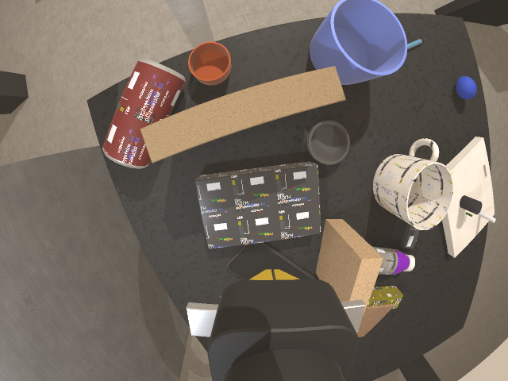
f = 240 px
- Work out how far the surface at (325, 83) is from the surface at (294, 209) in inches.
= 7
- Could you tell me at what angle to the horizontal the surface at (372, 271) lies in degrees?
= 0
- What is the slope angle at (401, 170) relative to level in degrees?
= 90
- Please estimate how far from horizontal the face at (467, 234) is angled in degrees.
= 0
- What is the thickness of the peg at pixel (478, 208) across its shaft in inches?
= 1
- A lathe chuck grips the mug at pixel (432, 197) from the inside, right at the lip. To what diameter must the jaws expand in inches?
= 3
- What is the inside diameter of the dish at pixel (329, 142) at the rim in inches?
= 2
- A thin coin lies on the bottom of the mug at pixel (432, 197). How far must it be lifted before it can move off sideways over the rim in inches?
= 3
